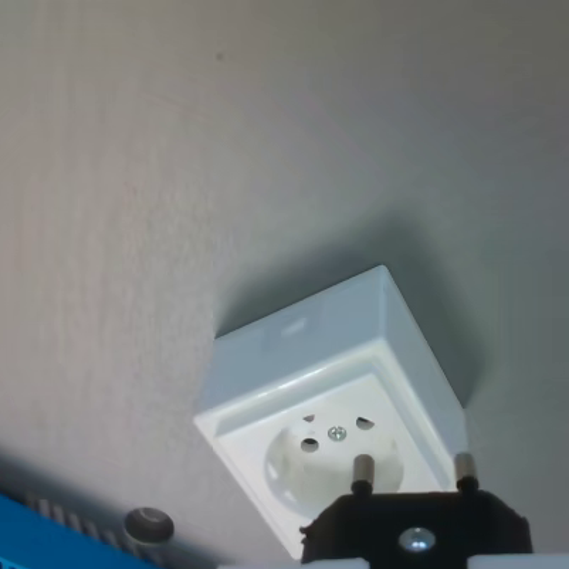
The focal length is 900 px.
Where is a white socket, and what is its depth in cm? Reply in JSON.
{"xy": [332, 379], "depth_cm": 24.5}
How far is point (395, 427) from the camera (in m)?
0.250
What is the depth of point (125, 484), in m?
0.321
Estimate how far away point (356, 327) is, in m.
0.252
